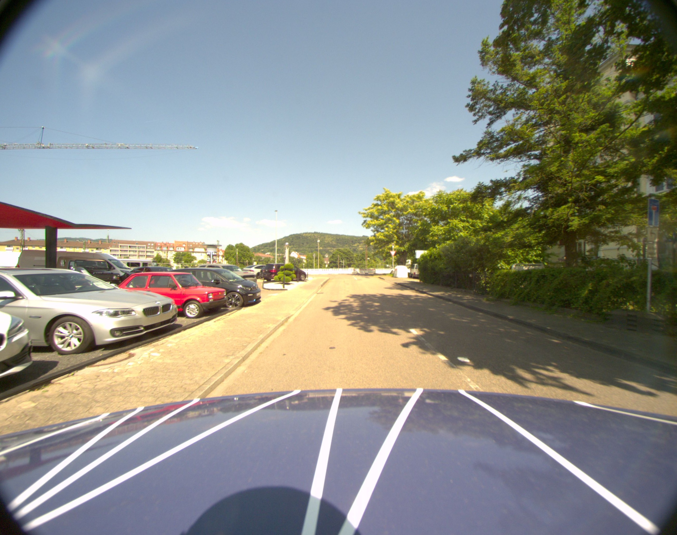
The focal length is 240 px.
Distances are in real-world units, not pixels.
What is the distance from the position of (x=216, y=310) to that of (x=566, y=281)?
10.9 meters

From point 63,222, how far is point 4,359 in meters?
15.4

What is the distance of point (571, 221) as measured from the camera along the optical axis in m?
8.99

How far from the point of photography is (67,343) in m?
3.89

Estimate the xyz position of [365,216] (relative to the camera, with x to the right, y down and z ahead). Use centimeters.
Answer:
(420, -879, 3899)

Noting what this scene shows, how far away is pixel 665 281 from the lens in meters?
5.22

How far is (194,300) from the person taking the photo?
22.1 feet

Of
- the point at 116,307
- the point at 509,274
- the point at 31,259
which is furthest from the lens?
the point at 31,259

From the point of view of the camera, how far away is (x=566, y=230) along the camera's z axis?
31.8 ft

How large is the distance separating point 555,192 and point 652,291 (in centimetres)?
570

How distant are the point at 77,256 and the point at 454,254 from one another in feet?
84.1

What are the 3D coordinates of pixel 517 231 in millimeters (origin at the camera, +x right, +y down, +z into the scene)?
(7508, -1615, 10059)

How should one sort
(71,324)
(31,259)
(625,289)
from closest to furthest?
(71,324) < (625,289) < (31,259)

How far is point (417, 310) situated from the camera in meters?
8.95

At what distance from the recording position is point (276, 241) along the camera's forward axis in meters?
36.3

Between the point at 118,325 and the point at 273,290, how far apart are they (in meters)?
12.1

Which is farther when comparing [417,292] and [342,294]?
[417,292]

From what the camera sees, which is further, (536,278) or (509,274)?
(509,274)

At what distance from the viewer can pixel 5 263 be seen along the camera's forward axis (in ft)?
56.0

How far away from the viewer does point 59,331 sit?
3.84 m

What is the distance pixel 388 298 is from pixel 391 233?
28242mm

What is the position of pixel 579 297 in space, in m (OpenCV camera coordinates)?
(7.10, 0.82, 7.05)

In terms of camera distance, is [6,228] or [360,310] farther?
[6,228]
